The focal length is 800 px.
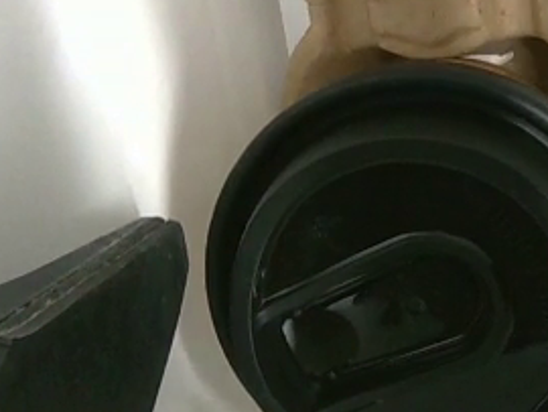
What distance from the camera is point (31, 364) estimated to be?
4.01 inches

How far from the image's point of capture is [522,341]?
13.1cm

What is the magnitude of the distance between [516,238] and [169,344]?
6.7 cm

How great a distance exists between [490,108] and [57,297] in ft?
0.23

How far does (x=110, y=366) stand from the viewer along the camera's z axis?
4.97 inches

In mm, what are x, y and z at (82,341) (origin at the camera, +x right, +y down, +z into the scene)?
(-25, 18, 116)

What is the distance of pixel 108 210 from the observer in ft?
0.49

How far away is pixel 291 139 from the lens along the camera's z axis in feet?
0.45

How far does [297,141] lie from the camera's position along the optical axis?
5.41 inches

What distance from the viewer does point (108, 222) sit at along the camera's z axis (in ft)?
0.49

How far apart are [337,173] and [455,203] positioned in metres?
0.02

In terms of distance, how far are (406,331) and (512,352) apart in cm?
1.8

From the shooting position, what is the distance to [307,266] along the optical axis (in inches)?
5.42

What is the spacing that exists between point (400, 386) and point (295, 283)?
1.00 inches

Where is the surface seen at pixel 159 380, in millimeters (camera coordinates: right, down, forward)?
(-20, 30, 152)

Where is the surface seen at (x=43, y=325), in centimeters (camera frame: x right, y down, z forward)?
(-2.7, 1.4, 10.3)

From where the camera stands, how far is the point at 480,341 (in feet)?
0.44
